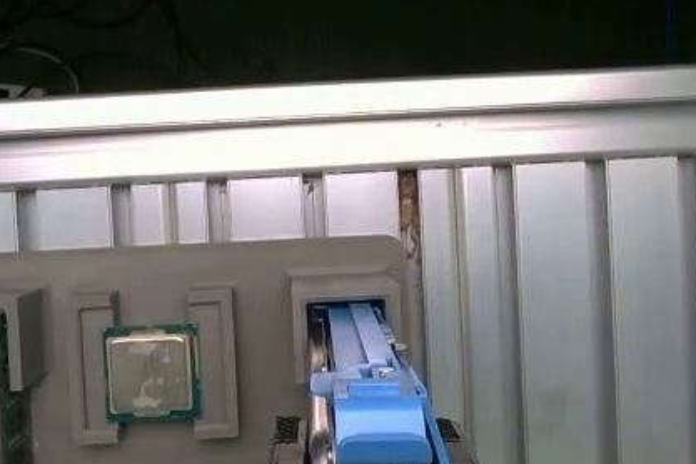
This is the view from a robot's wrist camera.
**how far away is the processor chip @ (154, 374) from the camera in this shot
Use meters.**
0.254 m

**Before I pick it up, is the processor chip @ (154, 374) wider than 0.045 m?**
nope

